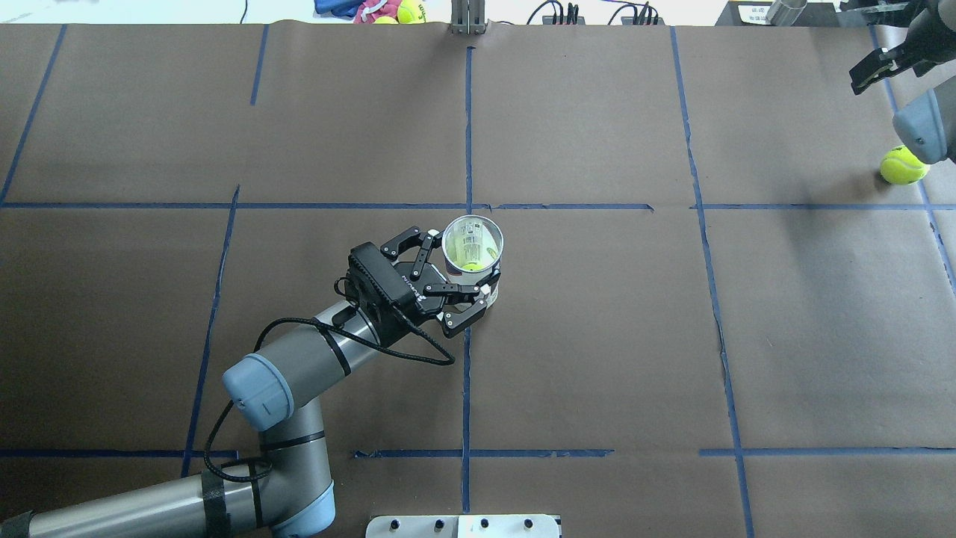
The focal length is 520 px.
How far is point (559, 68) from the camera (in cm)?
100.4
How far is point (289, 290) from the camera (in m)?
0.84
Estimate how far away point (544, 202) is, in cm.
90.0
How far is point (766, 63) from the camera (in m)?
1.01
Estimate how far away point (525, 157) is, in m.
0.93
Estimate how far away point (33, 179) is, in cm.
90.0
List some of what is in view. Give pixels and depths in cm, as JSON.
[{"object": "clear plastic tennis ball can", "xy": [468, 241], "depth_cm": 71.7}, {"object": "pink cloth", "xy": [368, 11], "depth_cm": 115.8}, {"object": "tennis balls beside cloth", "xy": [408, 11], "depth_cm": 111.3}, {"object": "blue cloth", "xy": [346, 10], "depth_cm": 117.7}, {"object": "small metal cylinder", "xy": [783, 12], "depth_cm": 106.9}, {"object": "aluminium frame post", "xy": [467, 16], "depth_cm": 99.1}]
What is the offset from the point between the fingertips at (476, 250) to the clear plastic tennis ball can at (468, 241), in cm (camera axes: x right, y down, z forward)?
-1.1, -1.4, 3.8
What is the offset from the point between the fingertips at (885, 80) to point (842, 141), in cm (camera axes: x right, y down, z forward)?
3.3, 6.0, 14.1
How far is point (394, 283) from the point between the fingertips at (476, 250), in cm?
17.5
